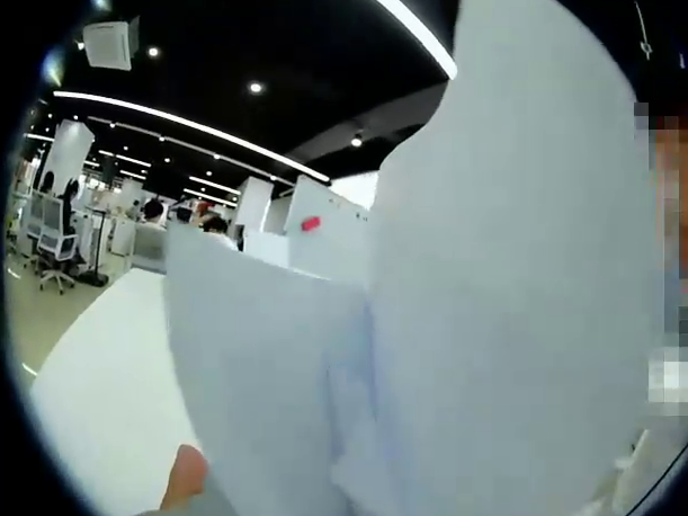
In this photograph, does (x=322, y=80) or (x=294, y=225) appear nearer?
(x=294, y=225)

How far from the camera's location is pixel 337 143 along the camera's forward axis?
11.745 feet

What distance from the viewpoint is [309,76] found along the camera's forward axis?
210.6 cm

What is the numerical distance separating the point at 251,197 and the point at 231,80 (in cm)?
365.4

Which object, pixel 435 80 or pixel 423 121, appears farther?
pixel 423 121

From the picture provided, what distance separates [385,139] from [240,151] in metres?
3.154

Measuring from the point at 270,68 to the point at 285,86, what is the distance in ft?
1.161

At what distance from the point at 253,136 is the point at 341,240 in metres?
3.510

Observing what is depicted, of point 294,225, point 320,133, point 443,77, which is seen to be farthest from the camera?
point 320,133

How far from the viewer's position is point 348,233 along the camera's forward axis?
1.471 metres

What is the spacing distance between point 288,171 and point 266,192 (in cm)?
106.3

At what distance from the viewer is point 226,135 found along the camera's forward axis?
3.308 m

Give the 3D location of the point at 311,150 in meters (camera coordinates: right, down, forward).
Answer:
(-0.627, -1.952, 3.997)

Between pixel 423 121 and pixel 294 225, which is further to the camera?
pixel 423 121

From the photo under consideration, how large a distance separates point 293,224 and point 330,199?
11.25 inches

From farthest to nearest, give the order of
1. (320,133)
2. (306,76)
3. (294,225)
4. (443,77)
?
(320,133) > (306,76) > (443,77) > (294,225)

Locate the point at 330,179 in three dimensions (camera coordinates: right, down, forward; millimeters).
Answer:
(-326, -1765, 5175)

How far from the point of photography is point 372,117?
8.821ft

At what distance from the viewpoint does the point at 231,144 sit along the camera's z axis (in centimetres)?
411.7

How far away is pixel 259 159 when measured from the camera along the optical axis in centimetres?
476.3

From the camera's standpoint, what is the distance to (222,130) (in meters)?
3.455

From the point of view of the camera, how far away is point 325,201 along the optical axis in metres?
1.323

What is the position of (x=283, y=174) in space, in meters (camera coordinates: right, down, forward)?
(-1.520, -2.044, 5.450)
